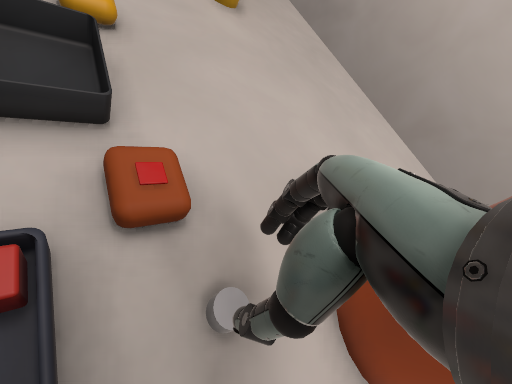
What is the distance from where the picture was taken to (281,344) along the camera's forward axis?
0.804ft

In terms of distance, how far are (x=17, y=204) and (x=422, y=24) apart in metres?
1.679

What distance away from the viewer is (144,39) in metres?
0.416

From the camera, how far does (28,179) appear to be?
217 mm

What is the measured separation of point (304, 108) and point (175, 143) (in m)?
0.355

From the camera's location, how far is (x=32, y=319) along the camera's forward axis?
167 mm

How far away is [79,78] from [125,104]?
0.057 meters

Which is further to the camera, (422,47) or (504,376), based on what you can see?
(422,47)

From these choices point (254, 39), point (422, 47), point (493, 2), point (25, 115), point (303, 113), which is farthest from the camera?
point (422, 47)

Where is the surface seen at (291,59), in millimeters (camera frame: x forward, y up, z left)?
(709, 382, -102)

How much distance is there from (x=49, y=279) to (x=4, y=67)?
9.79 inches

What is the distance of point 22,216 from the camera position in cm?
20.1

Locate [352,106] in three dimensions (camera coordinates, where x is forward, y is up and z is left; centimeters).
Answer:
(74.1, 25.7, -29.1)

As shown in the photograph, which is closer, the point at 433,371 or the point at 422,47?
the point at 433,371

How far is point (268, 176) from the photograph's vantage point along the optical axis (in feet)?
1.235

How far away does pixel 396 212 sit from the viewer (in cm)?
6.9

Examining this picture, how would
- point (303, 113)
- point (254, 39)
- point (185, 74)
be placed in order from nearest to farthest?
1. point (185, 74)
2. point (303, 113)
3. point (254, 39)

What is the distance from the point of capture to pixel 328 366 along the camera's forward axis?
256 millimetres

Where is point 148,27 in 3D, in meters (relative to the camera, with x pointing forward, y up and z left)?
(0.442, 0.296, 0.193)

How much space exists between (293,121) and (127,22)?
34.2cm

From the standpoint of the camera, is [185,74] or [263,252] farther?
[185,74]

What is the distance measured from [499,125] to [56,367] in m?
1.506

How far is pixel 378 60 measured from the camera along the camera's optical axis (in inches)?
55.45
